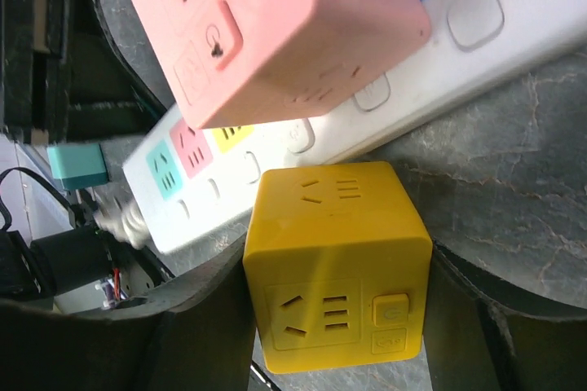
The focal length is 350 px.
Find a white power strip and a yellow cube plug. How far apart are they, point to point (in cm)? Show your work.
White power strip: pixel (193, 174), depth ~ 21.7 cm
Yellow cube plug: pixel (339, 244), depth ~ 10.4 cm
Offset across the image ~ 9.6 cm
Depth offset = 21.7 - 10.4 = 11.3 cm
Straight-line distance = sqrt(offset across the image**2 + depth offset**2) = sqrt(9.6**2 + 11.3**2) = 14.8 cm
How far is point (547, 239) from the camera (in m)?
0.137
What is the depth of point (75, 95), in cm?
19.7
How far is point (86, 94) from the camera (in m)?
0.202
